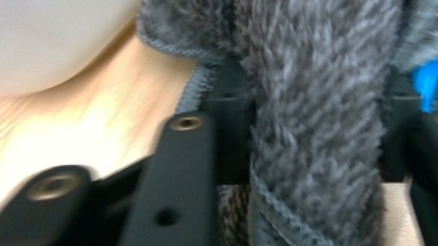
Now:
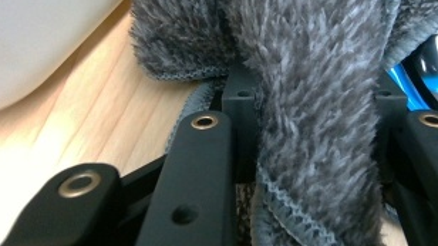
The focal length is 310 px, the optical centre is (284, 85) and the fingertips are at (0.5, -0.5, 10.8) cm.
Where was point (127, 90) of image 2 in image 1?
[164, 75]
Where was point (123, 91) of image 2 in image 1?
[160, 76]
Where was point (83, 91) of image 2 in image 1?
[125, 74]
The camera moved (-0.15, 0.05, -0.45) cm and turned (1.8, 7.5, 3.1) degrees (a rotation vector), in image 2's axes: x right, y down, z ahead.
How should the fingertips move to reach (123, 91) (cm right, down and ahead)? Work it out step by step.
Same point in image 1: (160, 76)
Lens distortion: small, but the point shifts too little to triangulate reliably
Depth by eye ≈ 11.5 cm
Right of the camera = (x - centre x) · depth / focal length = (123 - 284) · 11.5 / 310 = -6.0 cm
Down from the camera = (y - centre y) · depth / focal length = (91 - 85) · 11.5 / 310 = 0.2 cm
From the fingertips = (right, down, depth) - fingertips = (-6.0, 0.2, 11.5) - (0.5, -0.5, 10.8) = (-6.5, 0.7, 0.7) cm
Would the fingertips close on that exact spot? no
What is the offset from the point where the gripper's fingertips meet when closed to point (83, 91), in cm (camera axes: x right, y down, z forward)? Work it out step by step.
Same point in image 1: (125, 74)
Lens distortion: small
With the camera's turn undone = (125, 74) rotated by (-1.8, -7.5, -3.1) degrees = (70, 94)
Parallax in x = 70 - 83 = -13 px
Pixels from centre = 70 - 284 = -214 px
Depth = (focal length · move right - pixels from centre · move ahead) / parallax = (310 · (-0.15) - (-214) · (-0.45)) / (-13) = (-46.5 - 96.3) / (-13) = -142.8 / (-13) = 11.0 cm
Right of the camera = (x - centre x) · depth / focal length = (83 - 284) · 11.0 / 310 = -7.1 cm
Down from the camera = (y - centre y) · depth / focal length = (91 - 85) · 11.0 / 310 = 0.2 cm
From the fingertips = (right, down, depth) - fingertips = (-7.1, 0.2, 11.0) - (0.5, -0.5, 10.8) = (-7.6, 0.7, 0.2) cm
Would the fingertips close on that exact spot? no
